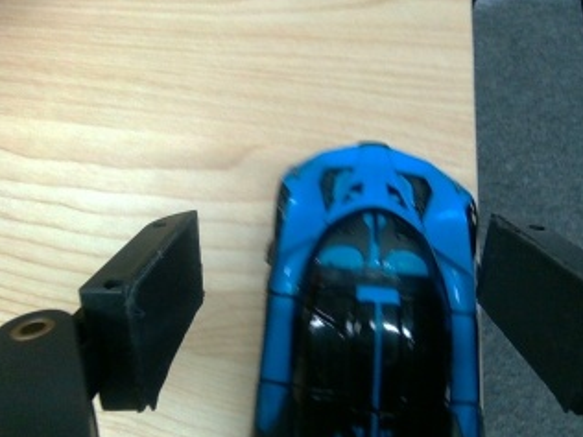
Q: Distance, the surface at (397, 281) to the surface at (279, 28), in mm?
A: 143 millimetres.
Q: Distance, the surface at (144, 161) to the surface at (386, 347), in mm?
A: 122 millimetres.
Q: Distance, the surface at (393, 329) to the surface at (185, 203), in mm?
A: 95 millimetres.
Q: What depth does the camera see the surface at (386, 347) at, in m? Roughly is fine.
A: 0.10 metres.
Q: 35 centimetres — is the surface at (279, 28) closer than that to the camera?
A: Yes.
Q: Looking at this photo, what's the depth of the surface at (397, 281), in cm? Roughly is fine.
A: 11 centimetres.
